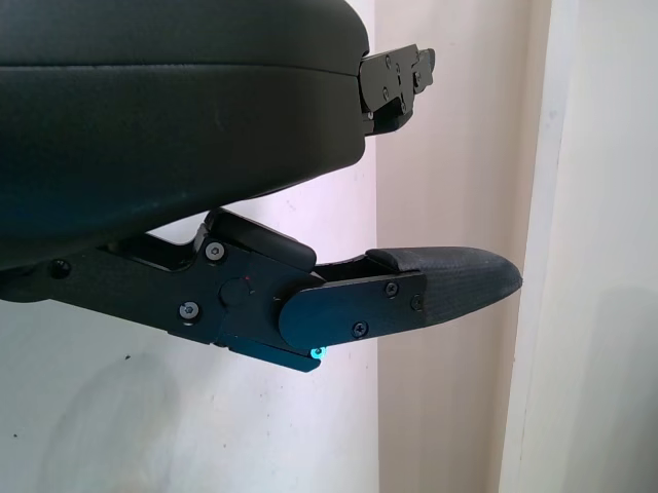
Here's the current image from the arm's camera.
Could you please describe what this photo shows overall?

Dark mechanical parts reach in from the left, including a jointed finger with visible screws and a rounded, ridged tip. Behind them are plain, pale surfaces in white and beige tones, with a few small dark specks at the lower left. No separate objects are clearly visible.

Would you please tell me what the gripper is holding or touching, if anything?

The gripper doesn't appear to be holding anything.

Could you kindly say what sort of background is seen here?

Plain, pale wall-like surfaces.

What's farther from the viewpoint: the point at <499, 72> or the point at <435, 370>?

My answer is the point at <435, 370>.

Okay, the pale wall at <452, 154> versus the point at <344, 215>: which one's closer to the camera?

The point at <344, 215> is closer to the camera.

